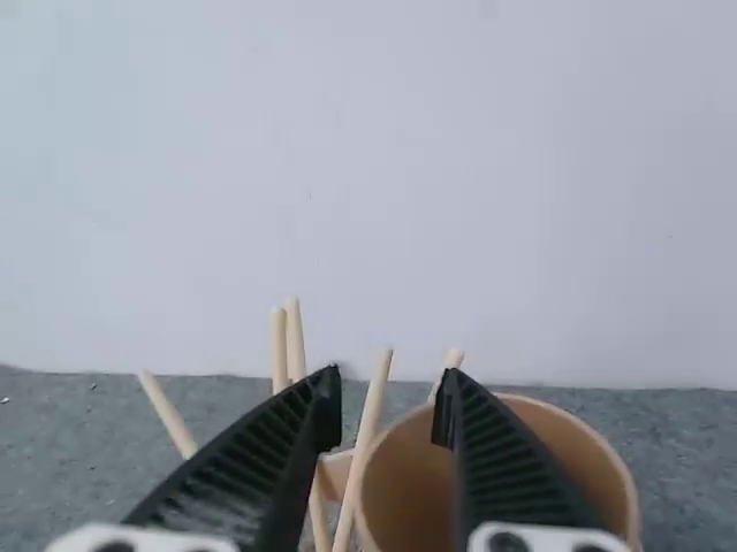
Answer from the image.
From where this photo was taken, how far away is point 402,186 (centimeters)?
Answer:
Roughly 39.4 cm.
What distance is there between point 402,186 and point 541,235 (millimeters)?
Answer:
Close to 111 mm.
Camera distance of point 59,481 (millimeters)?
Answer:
It's 450 mm away.
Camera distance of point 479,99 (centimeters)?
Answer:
About 34.8 cm.
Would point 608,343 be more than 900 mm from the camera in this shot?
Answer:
No
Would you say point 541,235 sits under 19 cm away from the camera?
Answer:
No
